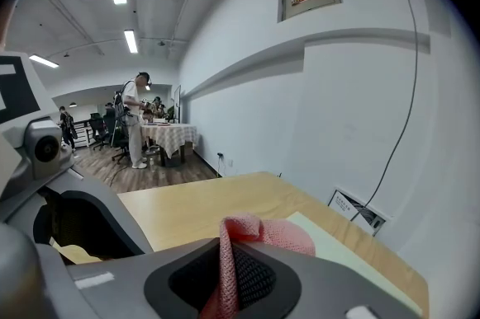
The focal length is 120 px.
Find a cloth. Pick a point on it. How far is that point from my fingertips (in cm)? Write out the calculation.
Where the fingertips would meet: pixel (218, 234), depth ≈ 10.7 cm
Cloth: pixel (172, 136), depth ≈ 179.0 cm
Ahead = object depth - fingertip depth = 179.0 - 10.7 = 168.3 cm
Right of the fingertips ≈ -82.4 cm
Down from the fingertips ≈ -65.8 cm
Straight-line distance = sqrt(ahead^2 + right^2 + down^2) = sqrt(168.3^2 + (-82.4)^2 + (-65.8)^2) = 198.6 cm
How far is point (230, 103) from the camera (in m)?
1.375
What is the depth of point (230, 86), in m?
1.307
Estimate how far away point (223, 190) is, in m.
0.320
